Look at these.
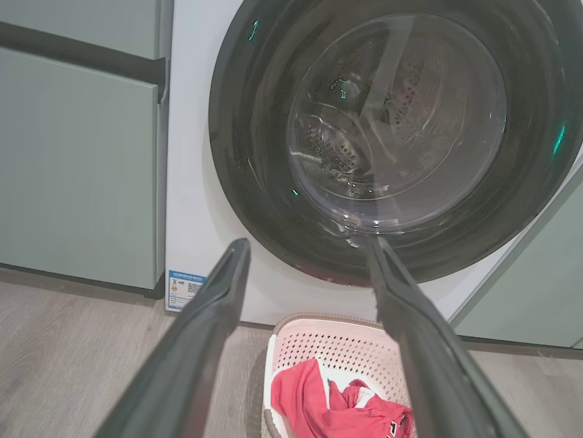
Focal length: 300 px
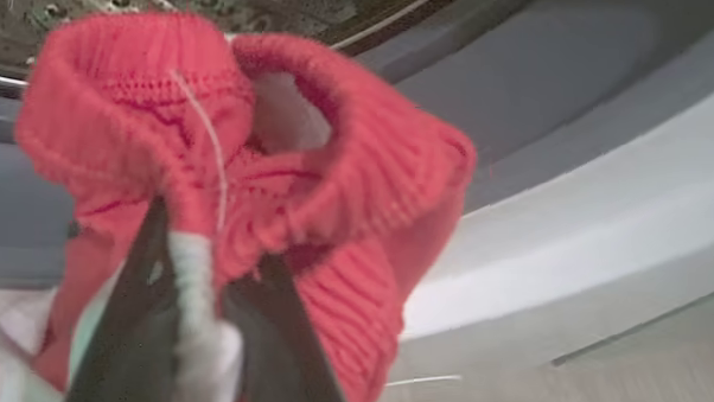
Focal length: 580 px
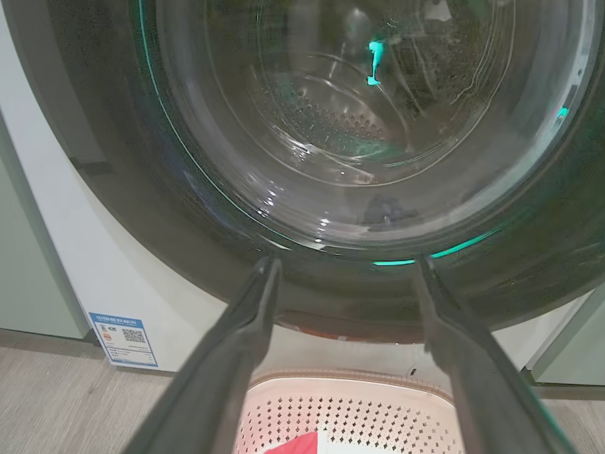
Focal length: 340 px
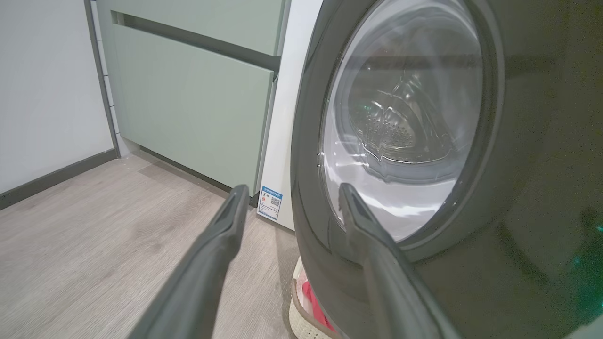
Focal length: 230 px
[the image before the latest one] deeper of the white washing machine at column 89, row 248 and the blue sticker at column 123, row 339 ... the blue sticker
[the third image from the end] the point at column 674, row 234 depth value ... 9.7 inches
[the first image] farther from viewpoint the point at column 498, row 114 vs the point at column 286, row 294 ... the point at column 286, row 294
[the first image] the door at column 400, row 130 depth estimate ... 16.6 inches
